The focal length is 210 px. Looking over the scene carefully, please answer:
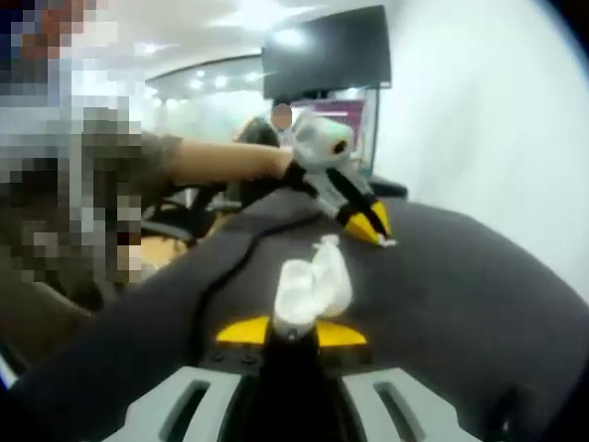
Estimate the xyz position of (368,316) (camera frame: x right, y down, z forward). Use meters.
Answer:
(0.052, 0.067, 0.132)

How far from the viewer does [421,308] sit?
0.452 feet

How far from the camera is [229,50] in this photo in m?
2.372

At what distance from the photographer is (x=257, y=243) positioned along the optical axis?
0.239 meters

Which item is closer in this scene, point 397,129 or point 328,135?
point 328,135

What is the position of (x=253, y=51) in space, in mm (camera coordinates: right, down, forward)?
(-615, -2613, 2410)

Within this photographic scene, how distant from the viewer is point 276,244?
24.1cm

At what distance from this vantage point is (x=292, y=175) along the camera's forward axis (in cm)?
31.6

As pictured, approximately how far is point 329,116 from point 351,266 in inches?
29.57

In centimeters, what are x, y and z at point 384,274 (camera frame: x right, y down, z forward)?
(8.9, 5.2, 19.0)

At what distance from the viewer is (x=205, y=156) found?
31.9cm

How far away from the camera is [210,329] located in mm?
109

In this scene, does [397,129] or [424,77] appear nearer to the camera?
[424,77]

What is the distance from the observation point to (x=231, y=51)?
238.4 cm

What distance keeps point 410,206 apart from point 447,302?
0.517m

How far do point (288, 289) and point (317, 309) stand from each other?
2.1cm

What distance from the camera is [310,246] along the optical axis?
0.241m

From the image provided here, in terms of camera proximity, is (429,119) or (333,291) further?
(429,119)

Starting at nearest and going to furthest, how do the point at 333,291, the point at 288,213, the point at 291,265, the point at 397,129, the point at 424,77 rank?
the point at 333,291
the point at 291,265
the point at 288,213
the point at 424,77
the point at 397,129

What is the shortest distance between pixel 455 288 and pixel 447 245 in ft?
0.489

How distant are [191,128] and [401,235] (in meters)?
3.391

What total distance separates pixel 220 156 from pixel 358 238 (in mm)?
254

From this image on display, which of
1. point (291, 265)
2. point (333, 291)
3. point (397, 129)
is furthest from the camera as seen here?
point (397, 129)
